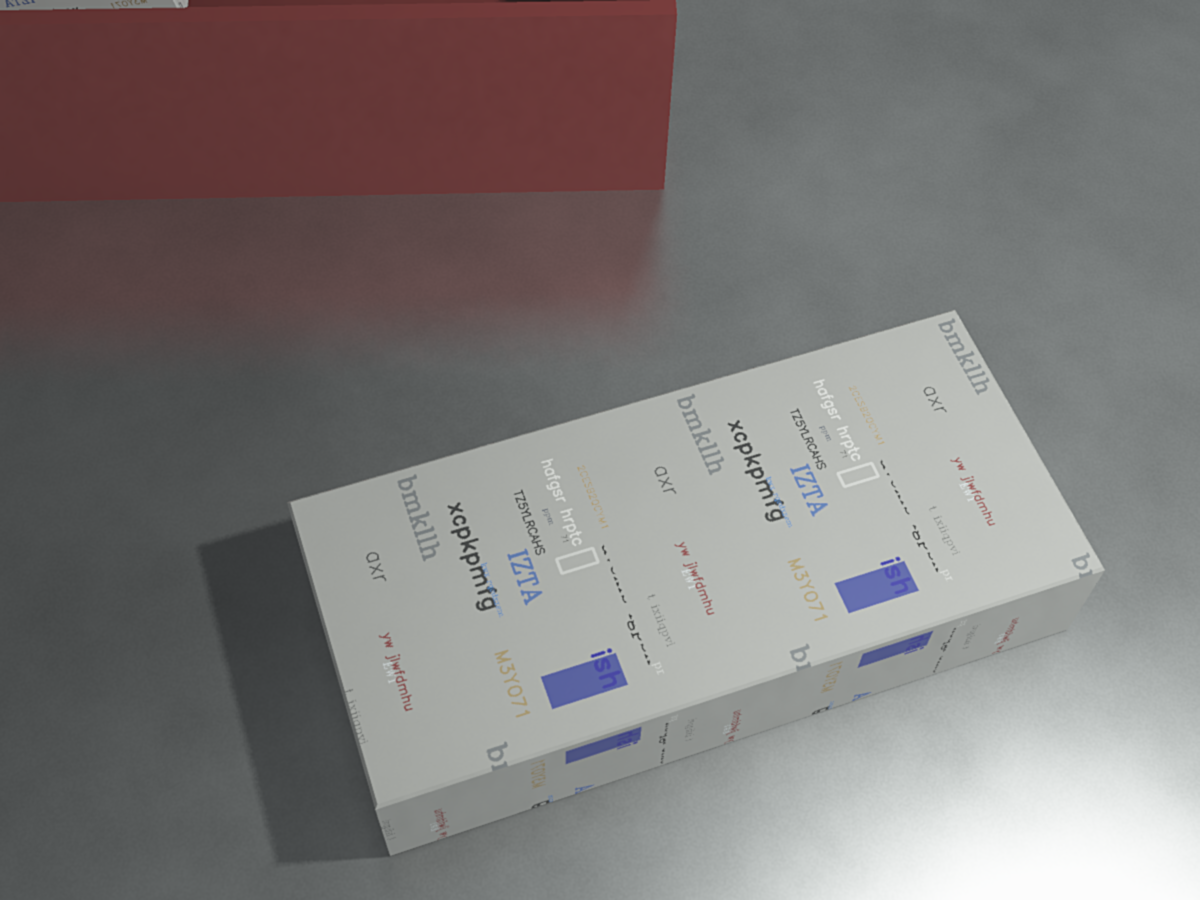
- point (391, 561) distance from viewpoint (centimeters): 40.1
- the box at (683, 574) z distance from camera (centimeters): 40.1
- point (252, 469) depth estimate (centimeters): 45.7
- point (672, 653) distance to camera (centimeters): 38.9
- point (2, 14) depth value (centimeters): 44.6
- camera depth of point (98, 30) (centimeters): 44.7
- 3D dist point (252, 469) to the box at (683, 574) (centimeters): 13.6
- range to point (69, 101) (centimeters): 47.0
